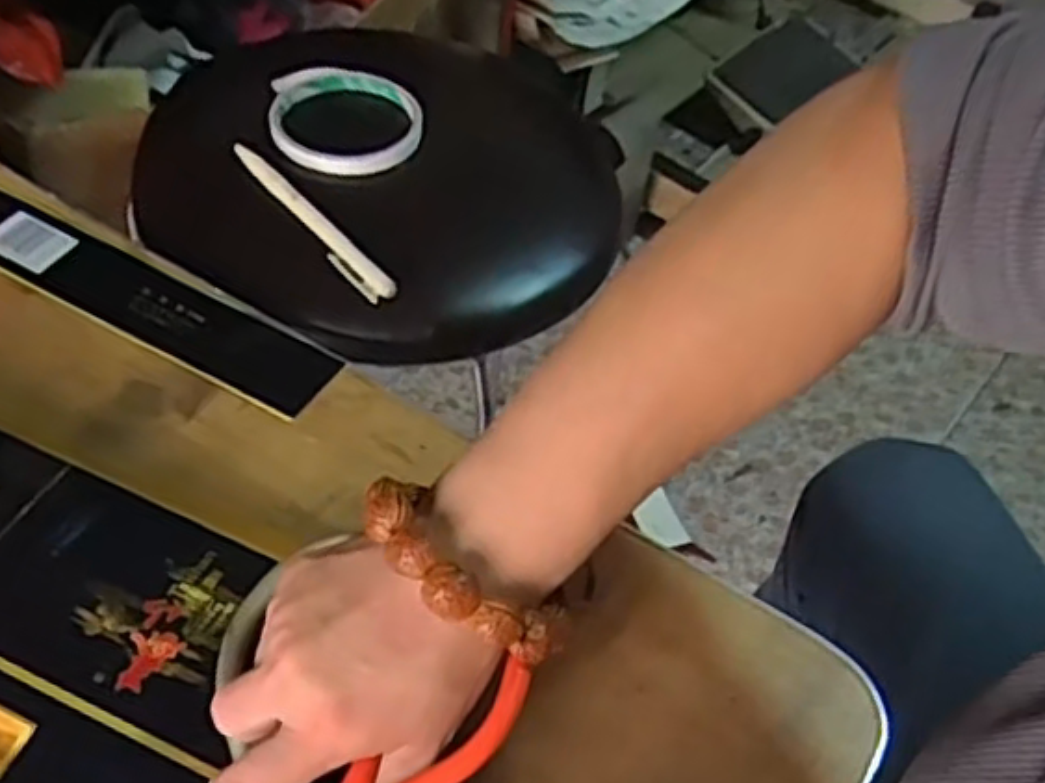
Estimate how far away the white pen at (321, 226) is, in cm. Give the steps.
Edge pixels: (233, 149), (391, 300)
Actual size across the view ≈ 11.6 cm
Size in the image = sqrt((391 - 233)^2 + (300 - 149)^2) = 219 px
Focal length ≈ 1060 px
Distance = focal length * actual size / size in the image = 1060 * 11.6 / 219 = 56.1 cm
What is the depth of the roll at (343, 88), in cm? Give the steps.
Edge pixels: (267, 122), (423, 122)
Actual size across the view ≈ 9.0 cm
Size in the image = 423 - 267 = 156 px
Distance = focal length * actual size / size in the image = 1060 * 9.0 / 156 = 61.2 cm
